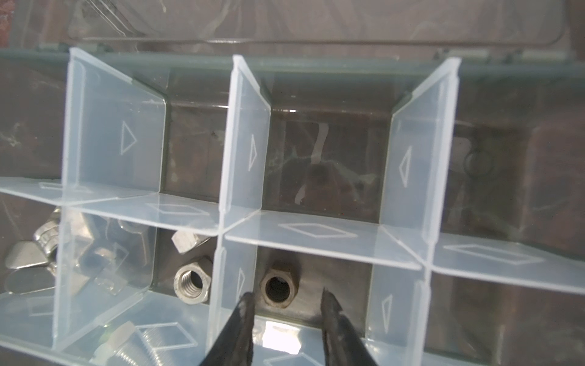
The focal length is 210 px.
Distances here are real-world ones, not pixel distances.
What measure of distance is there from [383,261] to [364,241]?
19 millimetres

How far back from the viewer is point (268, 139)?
0.13 m

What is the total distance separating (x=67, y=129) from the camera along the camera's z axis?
0.09 metres

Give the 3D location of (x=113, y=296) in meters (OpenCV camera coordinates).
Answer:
(-0.097, 0.059, 0.116)

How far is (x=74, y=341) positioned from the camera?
0.10 m

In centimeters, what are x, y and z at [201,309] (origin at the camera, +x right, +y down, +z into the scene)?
(-5.3, 7.5, 13.3)

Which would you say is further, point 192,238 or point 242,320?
point 192,238

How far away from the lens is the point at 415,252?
75 mm

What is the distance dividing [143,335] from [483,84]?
0.616 ft

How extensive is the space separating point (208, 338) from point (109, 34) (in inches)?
7.81

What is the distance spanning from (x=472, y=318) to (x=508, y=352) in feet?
0.07

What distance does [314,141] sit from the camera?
12.6cm

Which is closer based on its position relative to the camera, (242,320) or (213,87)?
(242,320)

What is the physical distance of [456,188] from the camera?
0.12 m

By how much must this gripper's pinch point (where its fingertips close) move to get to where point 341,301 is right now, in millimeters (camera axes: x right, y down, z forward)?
(35, 17, 32)

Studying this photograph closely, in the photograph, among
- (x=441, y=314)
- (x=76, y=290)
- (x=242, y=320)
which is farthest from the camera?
(x=441, y=314)

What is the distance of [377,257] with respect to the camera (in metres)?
0.07

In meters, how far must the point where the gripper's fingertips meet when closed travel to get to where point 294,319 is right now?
0.05

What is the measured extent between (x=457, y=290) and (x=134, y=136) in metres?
0.20

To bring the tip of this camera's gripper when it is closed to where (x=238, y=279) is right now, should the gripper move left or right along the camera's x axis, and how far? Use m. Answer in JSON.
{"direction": "left", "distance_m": 0.022}

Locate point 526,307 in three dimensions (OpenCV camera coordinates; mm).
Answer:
(125, 59, 106)

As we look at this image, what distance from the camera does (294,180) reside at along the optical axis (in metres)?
0.13

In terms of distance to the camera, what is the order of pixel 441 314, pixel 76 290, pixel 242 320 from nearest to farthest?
pixel 242 320 → pixel 76 290 → pixel 441 314

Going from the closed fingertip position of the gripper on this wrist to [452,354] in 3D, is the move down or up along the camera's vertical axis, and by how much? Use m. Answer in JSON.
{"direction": "down", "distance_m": 0.040}

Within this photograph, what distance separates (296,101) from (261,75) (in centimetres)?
3.3

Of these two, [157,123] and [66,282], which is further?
[157,123]

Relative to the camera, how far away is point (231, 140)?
0.253 ft
